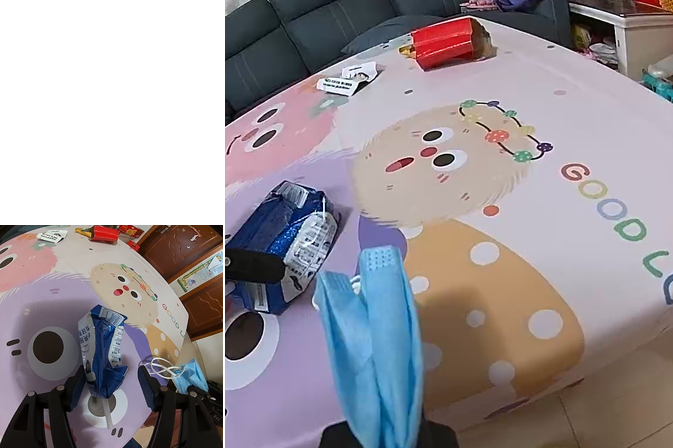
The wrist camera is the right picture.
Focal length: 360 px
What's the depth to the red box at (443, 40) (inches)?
16.2 inches
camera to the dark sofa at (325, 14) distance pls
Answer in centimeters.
162.2 centimeters
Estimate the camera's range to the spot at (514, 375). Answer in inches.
6.2 inches
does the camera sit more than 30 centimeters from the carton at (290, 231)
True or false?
False
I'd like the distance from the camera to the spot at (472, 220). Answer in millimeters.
231 millimeters
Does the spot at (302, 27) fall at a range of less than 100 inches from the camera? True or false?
True
